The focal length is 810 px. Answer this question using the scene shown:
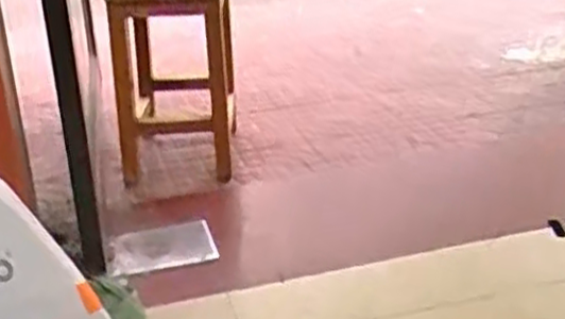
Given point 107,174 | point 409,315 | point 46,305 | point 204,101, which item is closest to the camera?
point 46,305

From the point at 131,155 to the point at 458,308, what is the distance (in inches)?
28.33

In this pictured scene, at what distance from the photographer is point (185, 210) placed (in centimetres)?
140.6

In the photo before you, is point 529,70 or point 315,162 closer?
point 315,162

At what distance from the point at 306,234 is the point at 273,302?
0.424m

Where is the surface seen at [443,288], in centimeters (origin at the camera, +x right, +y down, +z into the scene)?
(23.8, 19.1, 119.1)

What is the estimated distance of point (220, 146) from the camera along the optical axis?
1561mm

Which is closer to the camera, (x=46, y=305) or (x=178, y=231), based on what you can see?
(x=46, y=305)

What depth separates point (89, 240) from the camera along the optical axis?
1206 mm

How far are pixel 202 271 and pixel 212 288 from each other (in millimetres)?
32

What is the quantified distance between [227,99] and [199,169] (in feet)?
0.595

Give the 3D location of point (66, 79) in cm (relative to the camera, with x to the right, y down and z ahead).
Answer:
(-28.7, -10.6, 106.6)

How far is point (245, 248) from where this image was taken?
1647mm

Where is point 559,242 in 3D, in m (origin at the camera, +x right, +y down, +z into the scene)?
(0.446, 0.135, 1.305)

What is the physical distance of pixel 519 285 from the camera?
1.232 meters

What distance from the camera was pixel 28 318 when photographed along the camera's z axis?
2.901 ft

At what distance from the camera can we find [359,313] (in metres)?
1.177

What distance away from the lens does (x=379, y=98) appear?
176.8 centimetres

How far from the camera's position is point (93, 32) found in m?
1.690

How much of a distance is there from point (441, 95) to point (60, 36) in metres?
0.928

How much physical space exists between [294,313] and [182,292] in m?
0.182

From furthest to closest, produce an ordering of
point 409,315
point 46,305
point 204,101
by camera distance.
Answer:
1. point 204,101
2. point 409,315
3. point 46,305

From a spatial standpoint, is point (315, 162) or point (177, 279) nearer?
point (177, 279)
